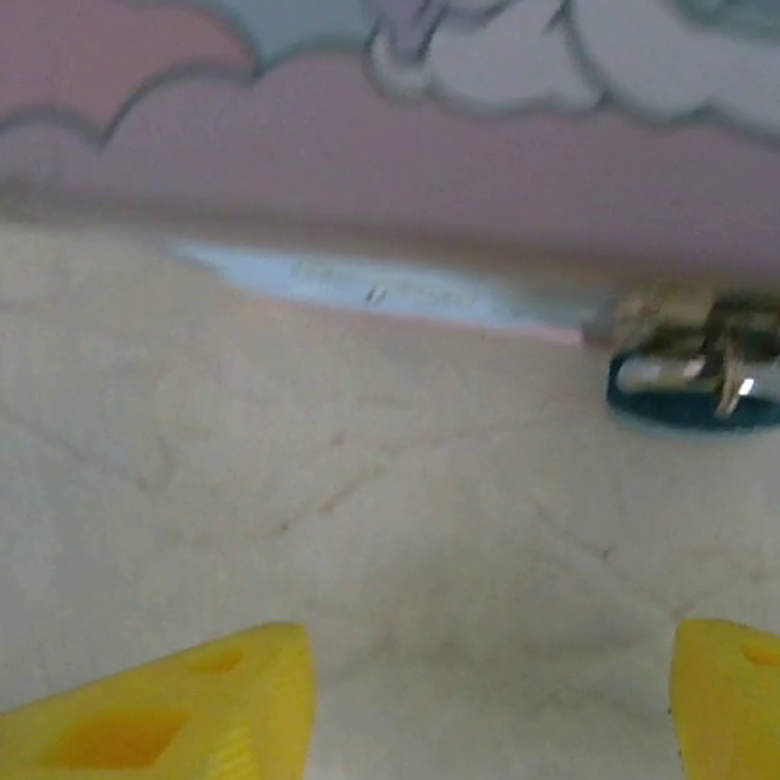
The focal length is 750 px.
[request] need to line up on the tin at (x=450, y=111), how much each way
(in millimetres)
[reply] Left by 3mm / up by 66mm.
